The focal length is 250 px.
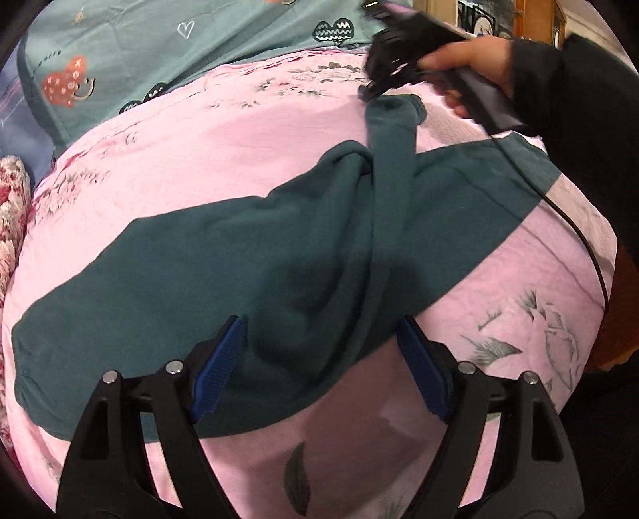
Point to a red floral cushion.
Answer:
(12, 208)

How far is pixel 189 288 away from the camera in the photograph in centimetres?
13.5

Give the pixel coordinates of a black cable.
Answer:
[575,228]

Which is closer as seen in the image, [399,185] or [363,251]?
[363,251]

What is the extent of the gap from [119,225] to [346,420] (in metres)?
0.27

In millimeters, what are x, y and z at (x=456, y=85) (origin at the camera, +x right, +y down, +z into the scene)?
(127, -156, 160)

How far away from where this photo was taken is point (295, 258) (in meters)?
0.14

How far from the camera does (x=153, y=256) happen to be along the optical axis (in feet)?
0.49

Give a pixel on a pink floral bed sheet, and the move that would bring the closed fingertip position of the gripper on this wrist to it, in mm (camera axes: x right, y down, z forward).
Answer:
(240, 132), offset (-99, -188, 140)

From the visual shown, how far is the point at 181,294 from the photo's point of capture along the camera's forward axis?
0.437 feet

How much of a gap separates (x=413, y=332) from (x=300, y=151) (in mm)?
202

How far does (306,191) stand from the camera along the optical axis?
171mm

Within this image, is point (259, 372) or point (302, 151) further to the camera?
point (302, 151)

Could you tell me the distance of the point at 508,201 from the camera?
0.17m

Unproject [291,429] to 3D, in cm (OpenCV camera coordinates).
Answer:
(-1.3, 8.2, 9.3)

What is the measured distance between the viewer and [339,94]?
0.33m

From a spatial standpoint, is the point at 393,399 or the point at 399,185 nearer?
the point at 393,399

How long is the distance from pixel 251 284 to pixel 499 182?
233 millimetres

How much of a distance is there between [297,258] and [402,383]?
0.292ft

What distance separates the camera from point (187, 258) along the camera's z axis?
14.7 centimetres
